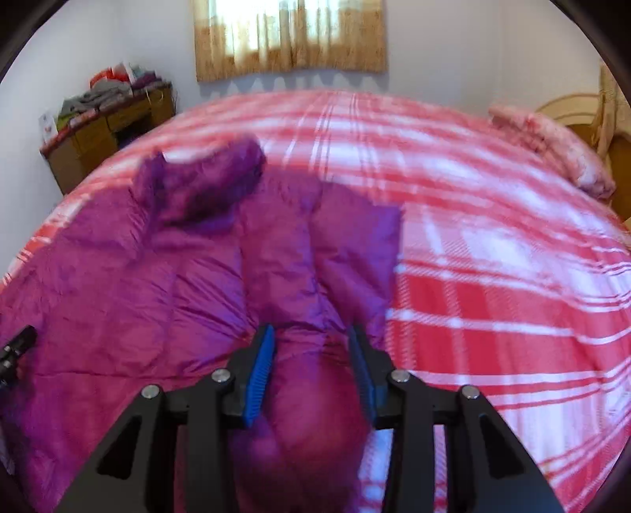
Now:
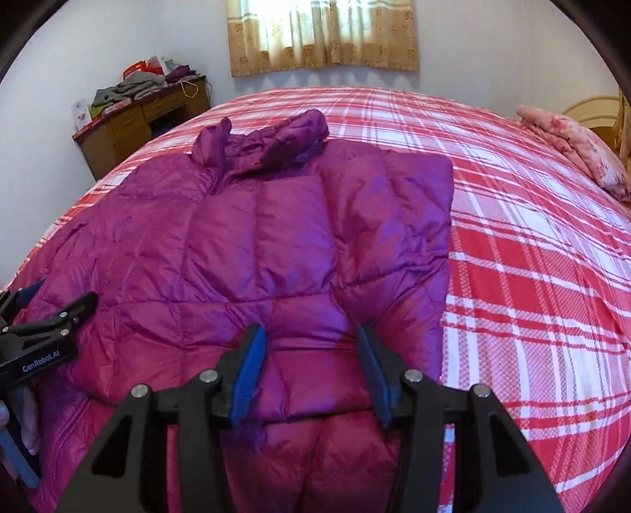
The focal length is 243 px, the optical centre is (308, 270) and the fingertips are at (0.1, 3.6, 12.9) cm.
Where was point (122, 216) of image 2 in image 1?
[66, 265]
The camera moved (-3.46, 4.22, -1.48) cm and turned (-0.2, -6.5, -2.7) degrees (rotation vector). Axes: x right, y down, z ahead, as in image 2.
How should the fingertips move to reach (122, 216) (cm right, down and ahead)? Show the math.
Match in image 1: (66, 265)
Lens distortion: too large to triangulate
Depth by eye ≈ 19.3 cm
Right of the camera ≈ -19.4 cm
Down from the camera ≈ -5.5 cm
Offset = (right, down, depth) − fingertips = (-19.4, -5.5, 19.3) − (0.1, 3.6, 12.9) = (-19.5, -9.1, 6.4) cm
Between the fingers? no
